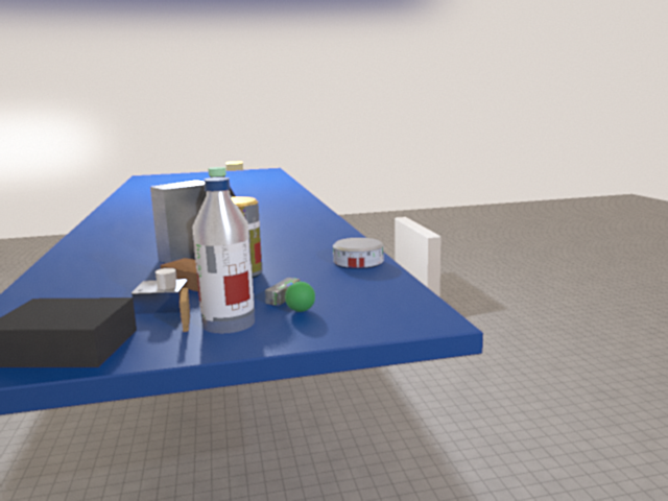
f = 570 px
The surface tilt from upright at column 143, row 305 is 0 deg.
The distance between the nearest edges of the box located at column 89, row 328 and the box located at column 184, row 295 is 5.6 cm.
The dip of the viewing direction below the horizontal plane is 14 deg.
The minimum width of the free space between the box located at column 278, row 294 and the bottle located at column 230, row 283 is 4.5 cm.
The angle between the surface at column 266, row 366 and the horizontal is 90 deg.
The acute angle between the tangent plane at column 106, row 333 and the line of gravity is 0 deg.
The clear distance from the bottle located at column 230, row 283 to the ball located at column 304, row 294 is 4.4 cm.
